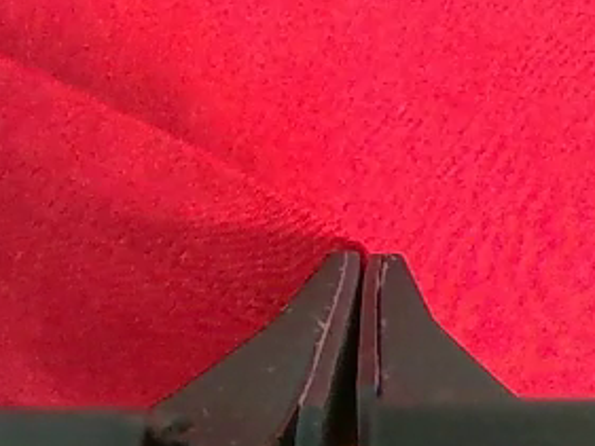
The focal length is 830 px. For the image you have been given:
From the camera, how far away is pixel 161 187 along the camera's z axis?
0.531 ft

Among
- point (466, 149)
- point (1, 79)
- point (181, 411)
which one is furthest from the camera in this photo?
point (466, 149)

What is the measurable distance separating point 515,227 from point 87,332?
0.10m

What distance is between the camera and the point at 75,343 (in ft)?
0.54

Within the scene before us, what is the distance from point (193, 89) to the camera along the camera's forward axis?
0.17 m

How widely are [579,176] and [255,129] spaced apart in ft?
0.25

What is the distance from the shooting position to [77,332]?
0.538 feet

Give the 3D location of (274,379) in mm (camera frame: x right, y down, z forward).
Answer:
(-2, 17, 90)

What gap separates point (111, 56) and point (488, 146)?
8.3cm

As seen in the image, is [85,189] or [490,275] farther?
[490,275]

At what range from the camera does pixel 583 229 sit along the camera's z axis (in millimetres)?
191

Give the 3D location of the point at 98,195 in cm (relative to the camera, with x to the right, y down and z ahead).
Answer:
(-3.7, -0.5, 15.9)

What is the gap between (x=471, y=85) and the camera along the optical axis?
180 mm

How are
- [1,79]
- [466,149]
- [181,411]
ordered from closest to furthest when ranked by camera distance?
1. [181,411]
2. [1,79]
3. [466,149]

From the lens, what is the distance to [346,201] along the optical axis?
0.598ft

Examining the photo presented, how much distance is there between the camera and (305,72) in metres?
0.17

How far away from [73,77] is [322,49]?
50mm

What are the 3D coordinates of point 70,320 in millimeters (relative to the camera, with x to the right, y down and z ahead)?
(-42, 18, 163)

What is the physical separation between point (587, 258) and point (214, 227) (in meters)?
0.09

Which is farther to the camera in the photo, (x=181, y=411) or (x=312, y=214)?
(x=312, y=214)

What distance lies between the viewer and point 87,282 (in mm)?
162

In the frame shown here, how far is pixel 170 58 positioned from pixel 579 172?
96 millimetres
